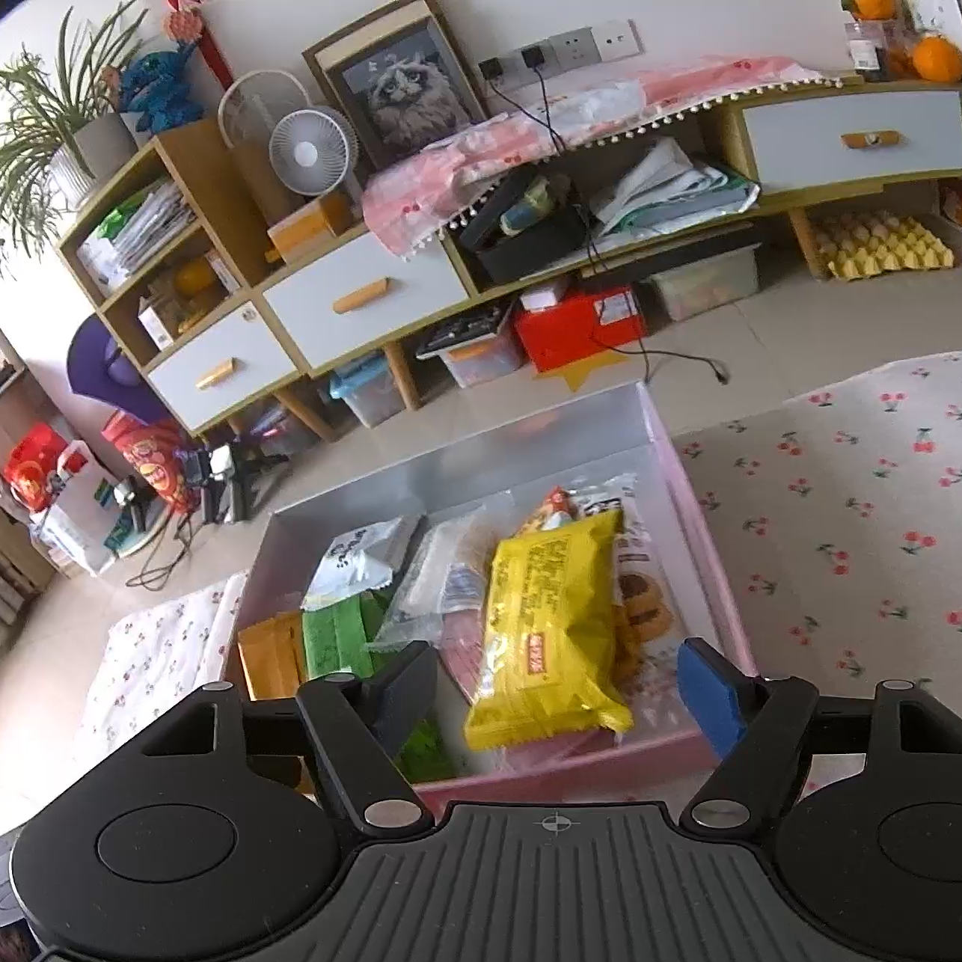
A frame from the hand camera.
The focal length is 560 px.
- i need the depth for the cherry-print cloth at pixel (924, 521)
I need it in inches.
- 8.8 in.
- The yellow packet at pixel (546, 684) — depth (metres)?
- 0.182 m.
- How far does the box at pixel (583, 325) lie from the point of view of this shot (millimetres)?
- 990 mm.
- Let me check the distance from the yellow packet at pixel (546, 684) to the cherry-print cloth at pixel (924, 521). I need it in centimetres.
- 18.9 cm.
